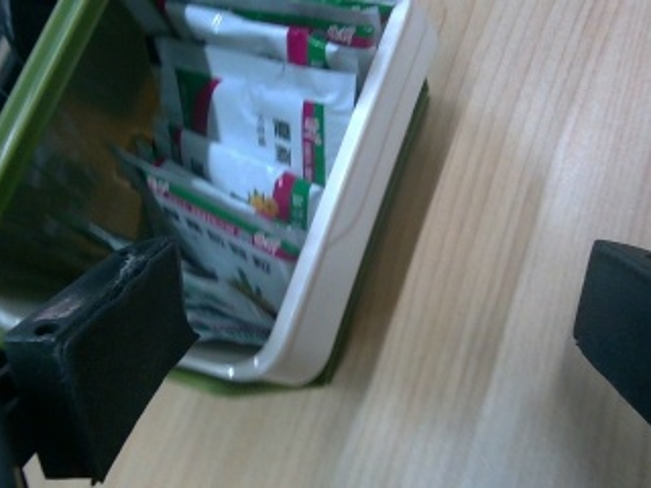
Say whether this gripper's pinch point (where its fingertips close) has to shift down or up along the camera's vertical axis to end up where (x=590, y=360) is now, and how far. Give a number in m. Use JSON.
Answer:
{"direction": "down", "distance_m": 0.018}

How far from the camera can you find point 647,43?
0.458 ft

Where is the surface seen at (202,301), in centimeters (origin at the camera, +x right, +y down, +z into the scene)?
(-4.2, 2.0, 15.4)

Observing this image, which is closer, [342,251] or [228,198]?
[342,251]

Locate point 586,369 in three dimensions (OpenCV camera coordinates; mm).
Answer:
(73, 35, 120)

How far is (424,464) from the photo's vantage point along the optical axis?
0.468 ft

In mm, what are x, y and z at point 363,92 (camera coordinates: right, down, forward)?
(11, -45, 131)

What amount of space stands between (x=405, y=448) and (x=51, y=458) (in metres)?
0.11

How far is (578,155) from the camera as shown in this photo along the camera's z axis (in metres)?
0.14

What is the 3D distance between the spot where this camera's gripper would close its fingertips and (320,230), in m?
0.02

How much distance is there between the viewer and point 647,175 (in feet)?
0.41

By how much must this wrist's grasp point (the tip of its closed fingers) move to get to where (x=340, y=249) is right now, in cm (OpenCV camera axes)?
(-0.9, -0.6, 1.6)

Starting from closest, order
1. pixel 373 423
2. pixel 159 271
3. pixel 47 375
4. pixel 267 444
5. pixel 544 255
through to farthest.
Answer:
1. pixel 47 375
2. pixel 159 271
3. pixel 544 255
4. pixel 373 423
5. pixel 267 444

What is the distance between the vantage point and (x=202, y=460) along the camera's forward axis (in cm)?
22.3

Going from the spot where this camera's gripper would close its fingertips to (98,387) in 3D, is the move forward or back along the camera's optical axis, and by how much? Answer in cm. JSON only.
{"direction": "back", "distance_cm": 4.6}

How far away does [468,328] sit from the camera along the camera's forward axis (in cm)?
14.8

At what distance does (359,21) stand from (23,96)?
0.306 ft

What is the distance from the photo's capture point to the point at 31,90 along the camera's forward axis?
0.11 meters

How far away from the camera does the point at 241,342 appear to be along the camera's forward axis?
0.450 feet

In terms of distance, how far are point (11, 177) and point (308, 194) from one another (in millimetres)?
78

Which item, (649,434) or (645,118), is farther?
(645,118)

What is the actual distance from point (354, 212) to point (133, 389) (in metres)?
0.08

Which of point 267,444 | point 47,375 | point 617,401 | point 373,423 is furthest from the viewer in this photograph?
point 267,444

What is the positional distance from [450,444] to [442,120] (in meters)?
0.13

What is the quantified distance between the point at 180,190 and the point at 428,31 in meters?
0.10

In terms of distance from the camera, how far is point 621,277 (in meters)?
0.08

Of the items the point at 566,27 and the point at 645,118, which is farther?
the point at 566,27
